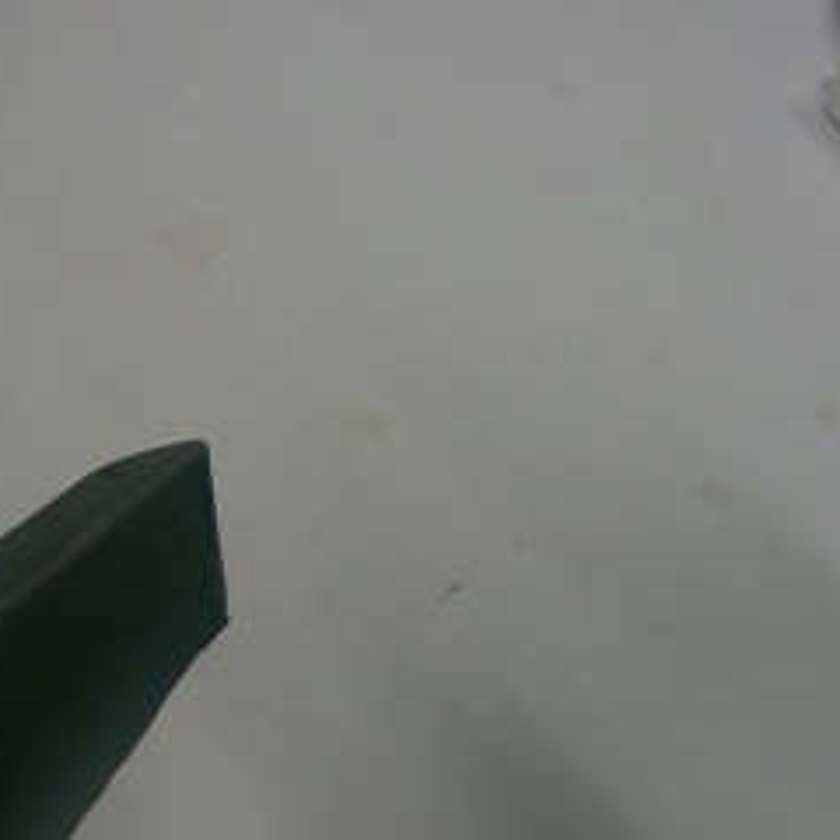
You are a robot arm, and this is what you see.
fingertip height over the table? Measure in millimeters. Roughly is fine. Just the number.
70
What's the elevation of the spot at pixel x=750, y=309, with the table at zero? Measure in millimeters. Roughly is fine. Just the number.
0
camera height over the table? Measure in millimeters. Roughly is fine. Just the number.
167
